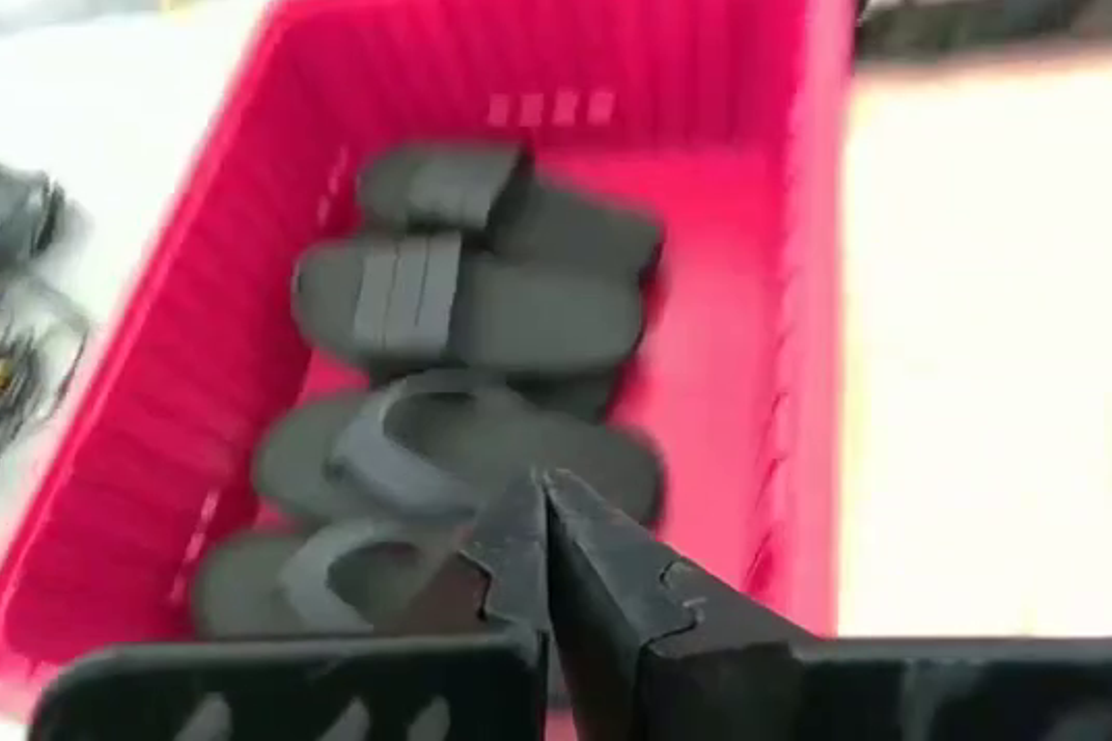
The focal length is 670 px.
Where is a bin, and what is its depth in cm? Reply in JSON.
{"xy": [669, 90], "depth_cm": 55.9}
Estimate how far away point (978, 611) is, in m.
0.399
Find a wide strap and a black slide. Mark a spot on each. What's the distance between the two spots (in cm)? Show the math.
Wide strap: pixel (411, 266), depth ~ 50.4 cm
Black slide: pixel (401, 451), depth ~ 43.1 cm
Gap across the image ~ 13.0 cm
Depth gap = 50.4 - 43.1 = 7.3 cm
Distance = sqrt(gap across the image**2 + depth gap**2) = sqrt(13.0**2 + 7.3**2) = 14.9 cm
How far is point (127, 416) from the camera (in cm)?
44.1
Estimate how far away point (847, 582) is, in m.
0.429
